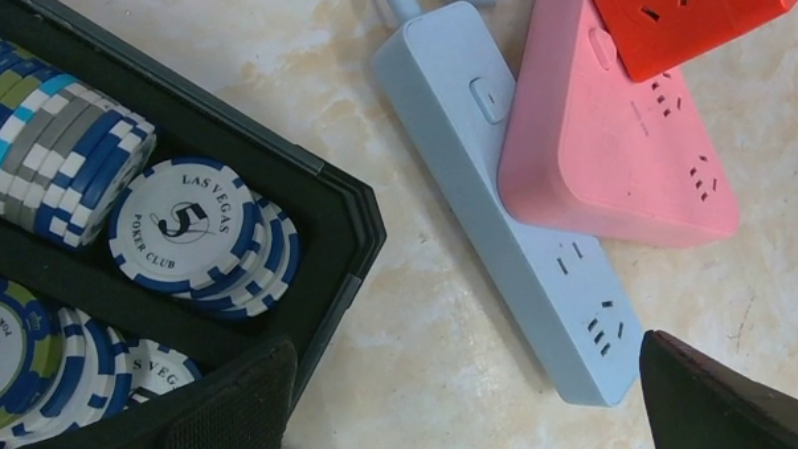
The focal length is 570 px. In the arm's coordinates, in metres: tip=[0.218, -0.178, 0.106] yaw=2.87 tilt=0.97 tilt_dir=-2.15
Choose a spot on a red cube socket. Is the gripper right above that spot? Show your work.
Red cube socket: at (678, 0)
Where the gripper would land: (377, 325)
Error right in the image ~ 0.087 m
Error up in the image ~ 0.119 m
Image right, in the arm's axes = (cos(yaw), sin(yaw)) = (cos(2.87), sin(2.87)) = (-0.963, 0.268)
Image up, in the arm's axes = (-sin(yaw), cos(yaw)) = (-0.268, -0.963)
Move = error right * image right + error up * image up = 0.087 * (-0.963, 0.268) + 0.119 * (-0.268, -0.963) = (-0.116, -0.091) m
Target = tip + move = (0.218, -0.178) + (-0.116, -0.091) = (0.102, -0.269) m
Length of the move = sqrt((-0.116)**2 + (-0.091)**2) = 0.147 m
Lined up (within 0.02 m)? 0.147 >= 0.02, so no
